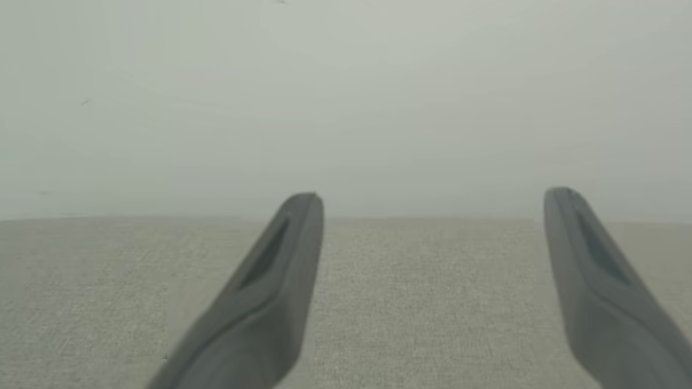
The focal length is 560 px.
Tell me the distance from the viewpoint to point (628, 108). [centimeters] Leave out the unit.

61.7

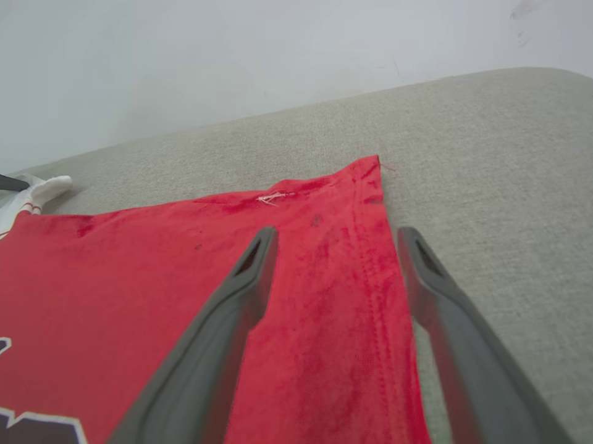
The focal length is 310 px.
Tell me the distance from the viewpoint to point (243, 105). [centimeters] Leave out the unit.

55.1

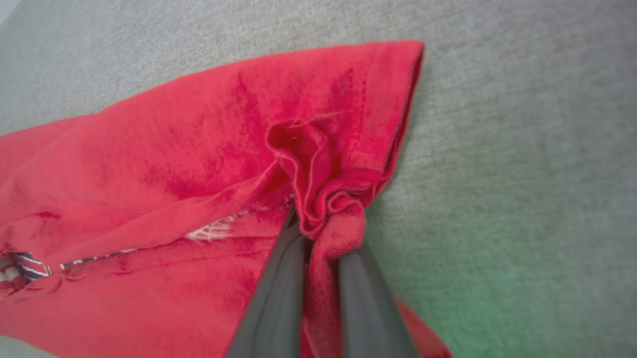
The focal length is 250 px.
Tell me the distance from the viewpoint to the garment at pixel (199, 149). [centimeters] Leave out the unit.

10.2

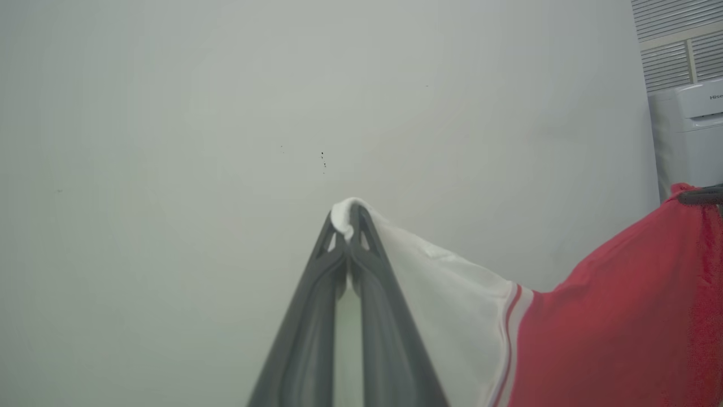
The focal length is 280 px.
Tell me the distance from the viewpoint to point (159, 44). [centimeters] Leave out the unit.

44.3

